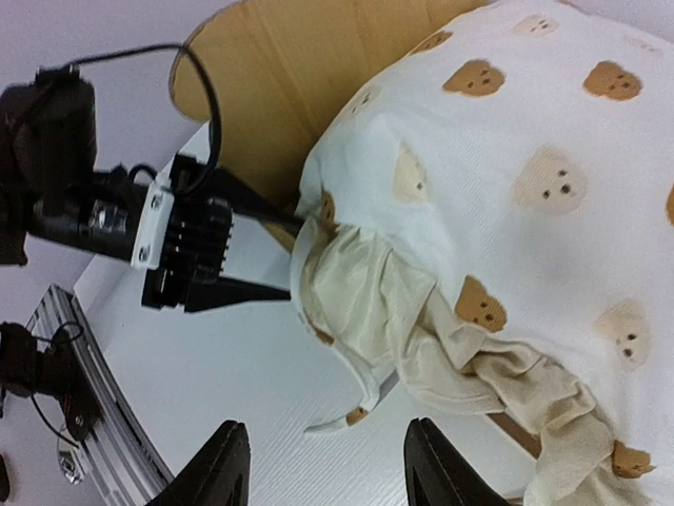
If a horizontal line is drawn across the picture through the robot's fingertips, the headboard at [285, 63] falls above it.
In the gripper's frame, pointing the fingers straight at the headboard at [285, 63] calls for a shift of 3.0 cm left and 10.7 cm up.
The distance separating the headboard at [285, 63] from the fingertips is 25.4 cm.
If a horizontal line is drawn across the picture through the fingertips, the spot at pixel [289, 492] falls below it.
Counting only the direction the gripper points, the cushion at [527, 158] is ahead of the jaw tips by 9.5 cm.
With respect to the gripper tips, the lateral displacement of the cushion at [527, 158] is 9.6 cm right.
